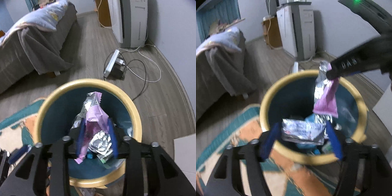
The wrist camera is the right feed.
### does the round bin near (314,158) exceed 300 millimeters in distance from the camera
no

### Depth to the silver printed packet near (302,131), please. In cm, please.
I'd estimate 11.4 centimeters.

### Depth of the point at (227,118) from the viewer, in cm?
Maybe 55.3 centimeters.

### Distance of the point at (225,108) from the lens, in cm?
Roughly 62.1 centimeters from the viewpoint.

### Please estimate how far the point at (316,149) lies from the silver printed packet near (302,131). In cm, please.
I get 26.8 centimeters.

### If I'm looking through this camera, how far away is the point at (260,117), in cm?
Looks like 20.0 centimeters.

